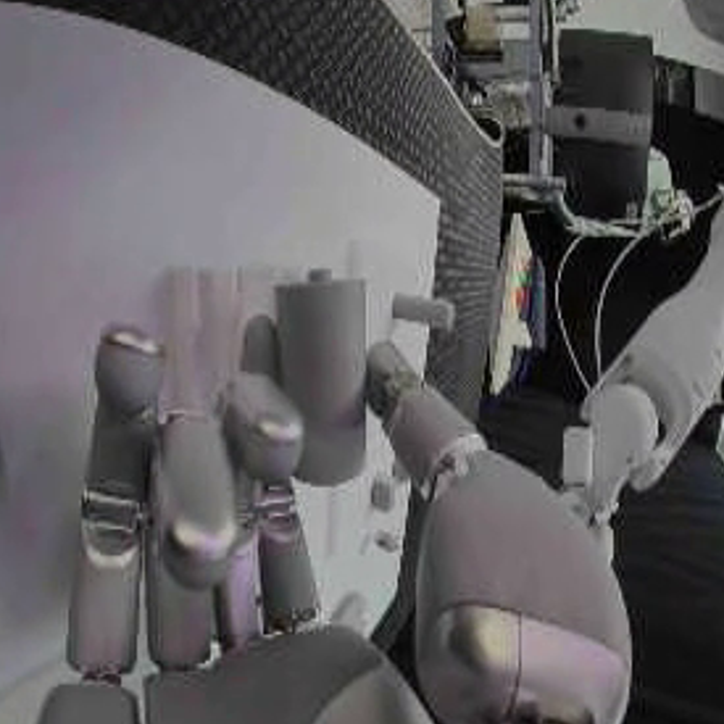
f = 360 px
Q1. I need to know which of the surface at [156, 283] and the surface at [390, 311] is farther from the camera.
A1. The surface at [390, 311].

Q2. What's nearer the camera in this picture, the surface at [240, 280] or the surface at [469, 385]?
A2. The surface at [240, 280].

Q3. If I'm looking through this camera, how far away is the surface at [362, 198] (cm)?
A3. 21.4 centimetres.

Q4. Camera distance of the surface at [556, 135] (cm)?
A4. 100.6 centimetres.

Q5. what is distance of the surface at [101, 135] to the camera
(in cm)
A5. 8.3 centimetres.

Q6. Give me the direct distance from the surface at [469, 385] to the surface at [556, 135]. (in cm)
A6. 89.6 centimetres.

